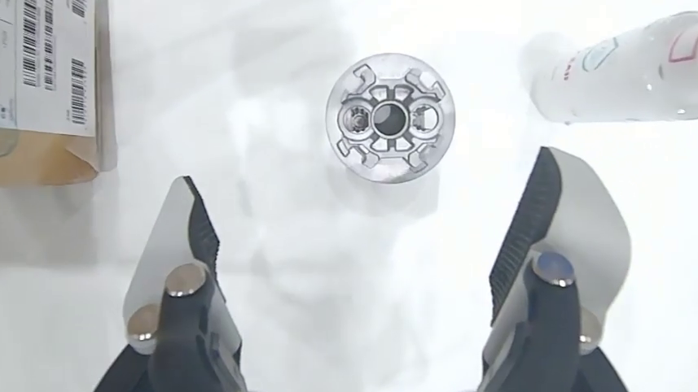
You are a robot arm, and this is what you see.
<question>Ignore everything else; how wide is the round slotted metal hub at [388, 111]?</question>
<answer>57 mm</answer>
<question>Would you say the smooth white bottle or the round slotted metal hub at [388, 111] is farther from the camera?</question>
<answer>the round slotted metal hub</answer>
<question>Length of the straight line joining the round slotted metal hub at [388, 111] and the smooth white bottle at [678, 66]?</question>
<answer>106 mm</answer>
